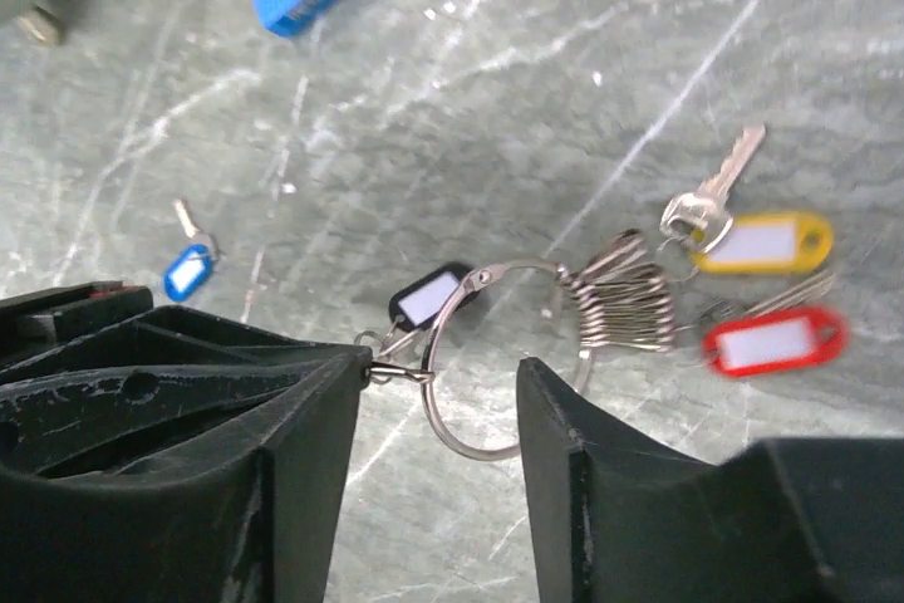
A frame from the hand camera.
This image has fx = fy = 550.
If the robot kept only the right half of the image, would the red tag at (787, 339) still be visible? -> Yes
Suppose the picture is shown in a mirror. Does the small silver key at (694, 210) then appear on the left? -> Yes
